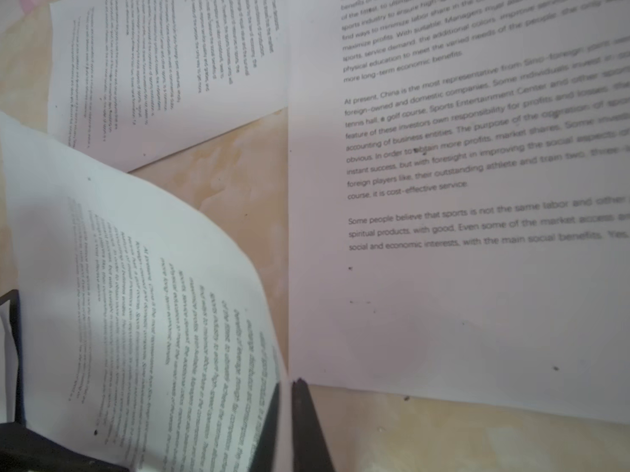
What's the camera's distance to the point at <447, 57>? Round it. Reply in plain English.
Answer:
The distance between the lens and the point at <447, 57> is 15 centimeters.
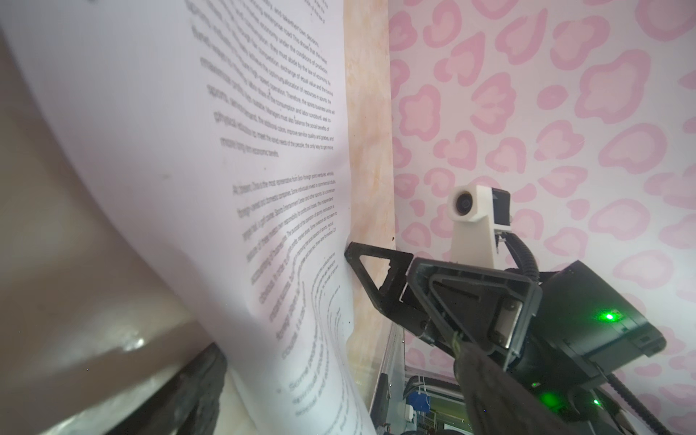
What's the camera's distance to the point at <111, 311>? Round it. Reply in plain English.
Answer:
The distance between the lens and the point at <111, 311> is 7 centimeters.
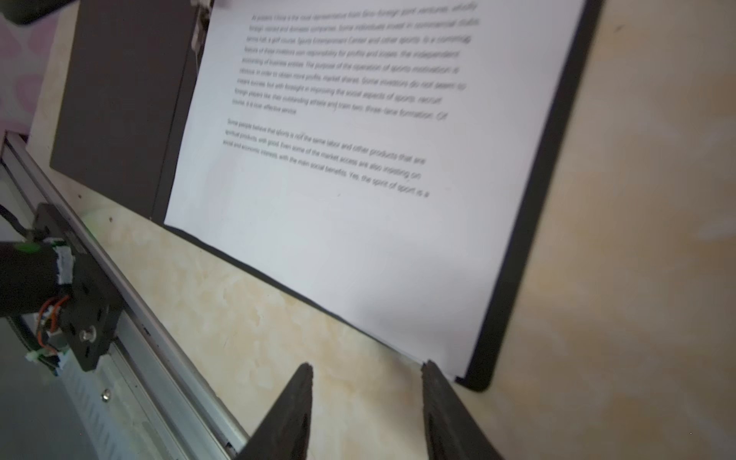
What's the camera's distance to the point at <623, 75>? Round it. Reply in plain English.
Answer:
The distance between the lens and the point at <623, 75> is 9 centimeters.
